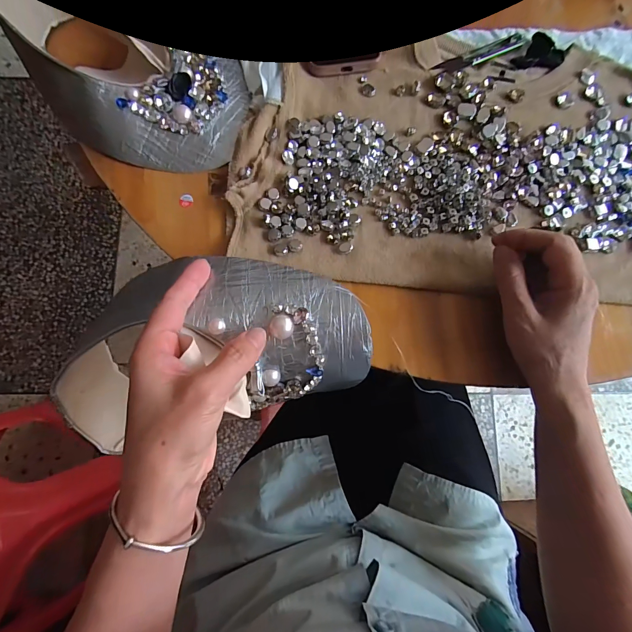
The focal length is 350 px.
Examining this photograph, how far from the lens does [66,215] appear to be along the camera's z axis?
1.090 meters

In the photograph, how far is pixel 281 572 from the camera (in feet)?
1.012

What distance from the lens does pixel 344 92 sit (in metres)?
0.348

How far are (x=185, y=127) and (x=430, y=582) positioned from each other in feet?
1.549

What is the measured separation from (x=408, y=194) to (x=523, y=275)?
0.124 metres

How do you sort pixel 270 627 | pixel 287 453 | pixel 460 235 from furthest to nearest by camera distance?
pixel 287 453 → pixel 460 235 → pixel 270 627

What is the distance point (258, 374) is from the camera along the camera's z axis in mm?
253

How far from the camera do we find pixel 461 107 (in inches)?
13.43

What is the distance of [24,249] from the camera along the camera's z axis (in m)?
1.072

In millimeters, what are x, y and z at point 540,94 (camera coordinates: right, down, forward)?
(221, -218, 348)

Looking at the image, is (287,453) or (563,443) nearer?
(563,443)

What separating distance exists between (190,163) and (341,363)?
0.244m

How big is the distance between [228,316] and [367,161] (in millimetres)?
201

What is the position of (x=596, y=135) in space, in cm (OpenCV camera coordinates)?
(27.2, -17.4, 34.2)

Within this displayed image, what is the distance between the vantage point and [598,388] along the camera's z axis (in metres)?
1.030

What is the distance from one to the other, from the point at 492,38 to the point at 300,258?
0.314 meters

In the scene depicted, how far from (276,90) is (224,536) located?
1.464ft

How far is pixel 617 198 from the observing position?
32.9 cm

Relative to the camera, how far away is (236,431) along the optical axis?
99.3 centimetres

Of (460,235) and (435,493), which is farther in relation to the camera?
(435,493)

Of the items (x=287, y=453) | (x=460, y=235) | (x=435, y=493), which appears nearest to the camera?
(x=460, y=235)

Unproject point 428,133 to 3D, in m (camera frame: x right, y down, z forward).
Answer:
(0.109, -0.176, 0.341)

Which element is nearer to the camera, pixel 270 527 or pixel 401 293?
pixel 401 293
